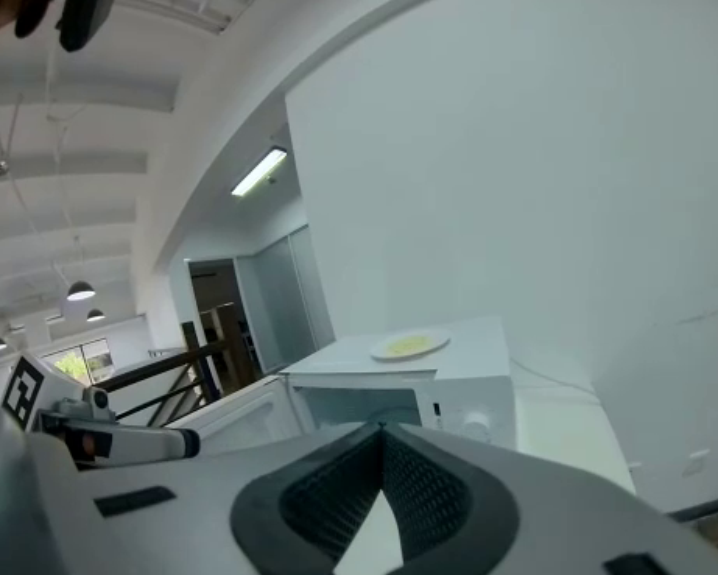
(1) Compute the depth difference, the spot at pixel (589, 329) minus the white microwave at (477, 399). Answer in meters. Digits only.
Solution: 0.19
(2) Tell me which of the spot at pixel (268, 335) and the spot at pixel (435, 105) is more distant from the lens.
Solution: spot at pixel (268, 335)
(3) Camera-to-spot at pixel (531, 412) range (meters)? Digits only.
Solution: 0.42
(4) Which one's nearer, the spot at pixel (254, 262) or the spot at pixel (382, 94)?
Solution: spot at pixel (382, 94)
